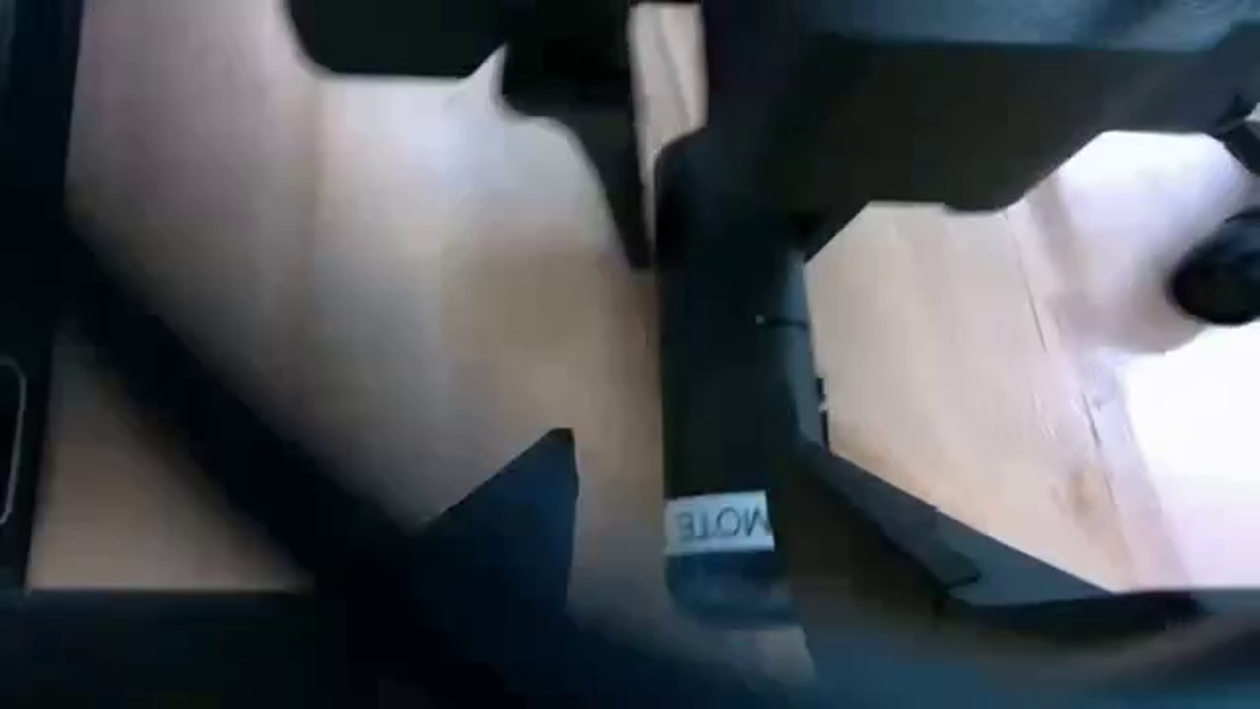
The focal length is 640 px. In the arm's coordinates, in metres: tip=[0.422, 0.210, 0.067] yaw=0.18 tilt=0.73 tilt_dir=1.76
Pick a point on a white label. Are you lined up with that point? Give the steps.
White label: pixel (717, 522)
Spot straight below the gripper: (676, 500)
Gap right in the image ~ 0.008 m
Gap up in the image ~ -0.005 m
Image right, in the arm's axes = (cos(yaw), sin(yaw)) = (cos(0.18), sin(0.18)) = (0.984, 0.179)
Image up, in the arm's axes = (-sin(yaw), cos(yaw)) = (-0.179, 0.984)
Move = gap right * image right + gap up * image up = 0.008 * (0.984, 0.179) + (-0.005) * (-0.179, 0.984) = (0.009, -0.003) m
Goal = tip + move = (0.422, 0.210) + (0.009, -0.003) = (0.431, 0.207) m
Distance to move = sqrt(0.009**2 + (-0.003)**2) = 0.009 m
Lined up (within 0.02 m)? 0.009 < 0.02, so yes
